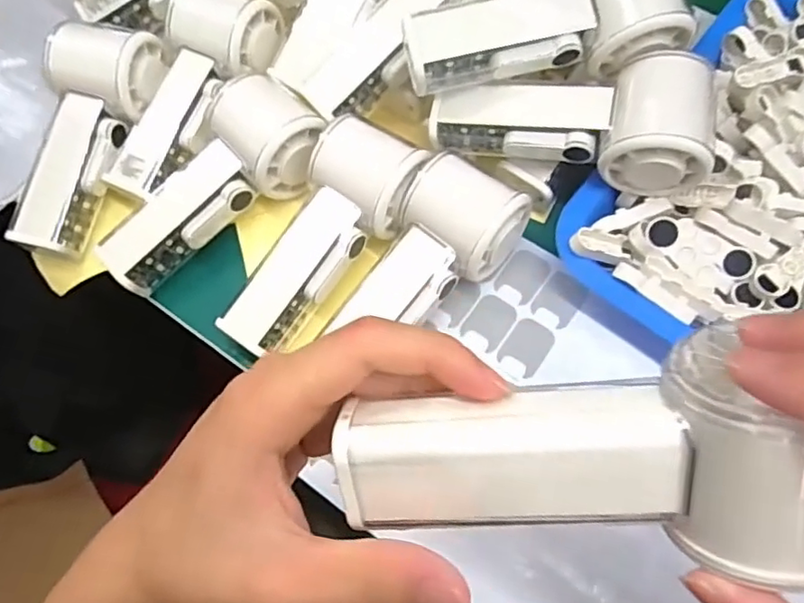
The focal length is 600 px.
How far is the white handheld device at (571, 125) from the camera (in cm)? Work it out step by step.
Edge pixels: (428, 132), (714, 78)
Real span ≈ 16.5 cm
Span in pixels = √((714 - 428)² + (132 - 78)²) = 291 px
Distance = focal length · real span / span in pixels = 600 · 16.5 / 291 = 34.0 cm
